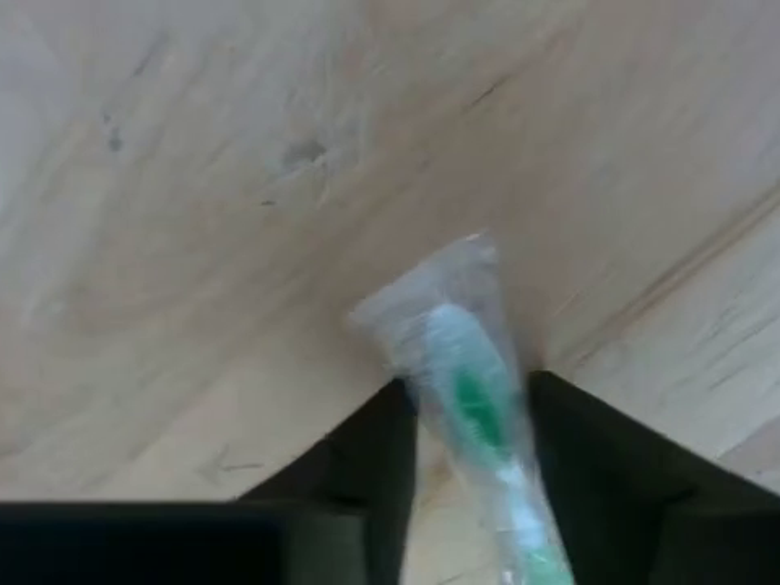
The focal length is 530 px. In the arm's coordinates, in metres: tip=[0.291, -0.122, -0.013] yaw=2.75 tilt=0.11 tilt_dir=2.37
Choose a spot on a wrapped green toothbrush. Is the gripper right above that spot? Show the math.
Wrapped green toothbrush: pixel (467, 382)
Where the gripper would land: (470, 389)
Gap right in the picture ≈ -0.003 m
Gap up in the picture ≈ 0.007 m
Picture right, in the arm's axes = (cos(yaw), sin(yaw)) = (cos(2.75), sin(2.75)) = (-0.924, 0.382)
Picture up, in the arm's axes = (-sin(yaw), cos(yaw)) = (-0.382, -0.924)
Move = gap right * picture right + gap up * picture up = -0.003 * (-0.924, 0.382) + 0.007 * (-0.382, -0.924) = (0.000, -0.008) m
Target = tip + move = (0.291, -0.122) + (0.000, -0.008) = (0.291, -0.130) m
Distance to move = sqrt(0.000^2 + (-0.008)^2) = 0.008 m
Lined up (within 0.02 m)? 0.008 < 0.02, so yes
